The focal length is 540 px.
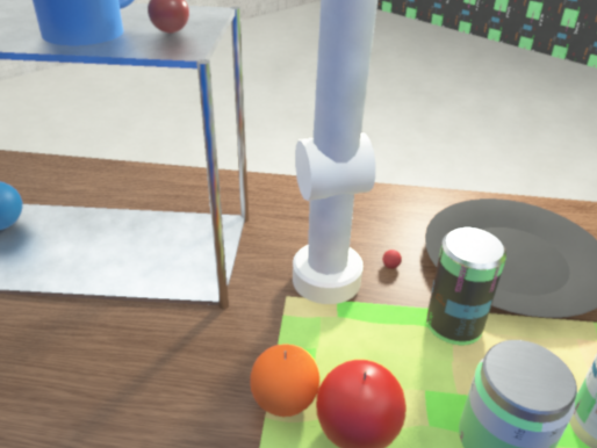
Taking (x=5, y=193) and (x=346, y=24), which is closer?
(x=346, y=24)

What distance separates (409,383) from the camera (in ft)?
1.88

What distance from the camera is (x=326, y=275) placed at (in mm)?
652

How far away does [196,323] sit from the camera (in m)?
0.64

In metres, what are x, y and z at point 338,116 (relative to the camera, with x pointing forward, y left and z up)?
(0.524, -0.039, 0.104)

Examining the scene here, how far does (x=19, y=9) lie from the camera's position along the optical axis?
59.2cm

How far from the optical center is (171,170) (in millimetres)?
909

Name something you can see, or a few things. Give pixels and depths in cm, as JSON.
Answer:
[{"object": "jar", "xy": [517, 410], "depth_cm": 43.6}, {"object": "plate", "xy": [537, 257], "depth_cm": 73.4}, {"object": "can", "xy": [465, 286], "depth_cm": 55.7}]

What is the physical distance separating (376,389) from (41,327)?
15.42 inches

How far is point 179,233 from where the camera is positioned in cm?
76.0

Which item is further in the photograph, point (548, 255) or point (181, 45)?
point (548, 255)

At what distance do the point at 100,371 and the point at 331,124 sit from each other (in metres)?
0.35

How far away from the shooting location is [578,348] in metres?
0.61

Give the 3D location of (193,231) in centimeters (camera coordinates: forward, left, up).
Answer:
(76.5, 14.7, -1.0)

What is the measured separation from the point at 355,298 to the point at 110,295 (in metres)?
0.30

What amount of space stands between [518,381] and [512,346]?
38 millimetres

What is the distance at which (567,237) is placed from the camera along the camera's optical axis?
0.76 m
